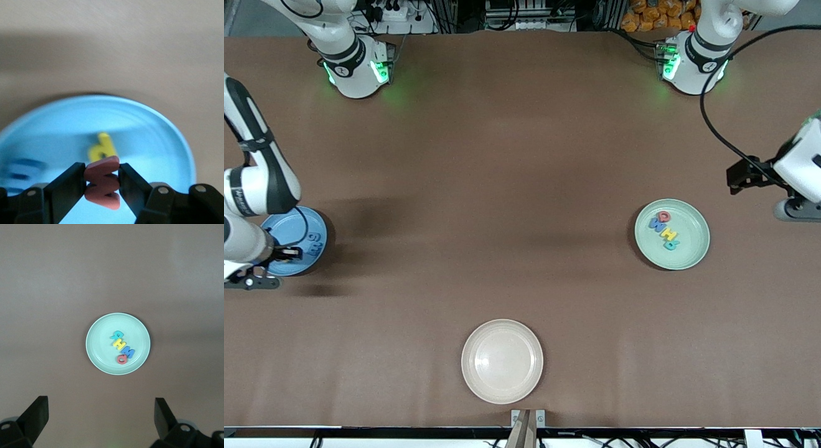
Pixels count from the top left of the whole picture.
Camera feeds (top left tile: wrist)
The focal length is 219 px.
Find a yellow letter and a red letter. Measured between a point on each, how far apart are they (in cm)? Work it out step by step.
Yellow letter: at (99, 147), depth ≈ 19.6 cm
Red letter: at (102, 183), depth ≈ 14.2 cm
Offset across the image ≈ 1.2 cm
Depth offset = 19.6 − 14.2 = 5.4 cm
Total distance = √(offset across the image² + depth offset²) = √(1.2² + 5.4²) = 5.5 cm
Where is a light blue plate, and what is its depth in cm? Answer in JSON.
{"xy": [155, 139], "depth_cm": 21.1}
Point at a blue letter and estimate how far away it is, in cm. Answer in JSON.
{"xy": [22, 175], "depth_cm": 18.8}
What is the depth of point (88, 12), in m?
0.175
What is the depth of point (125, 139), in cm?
20.6
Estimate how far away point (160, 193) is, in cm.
10.7
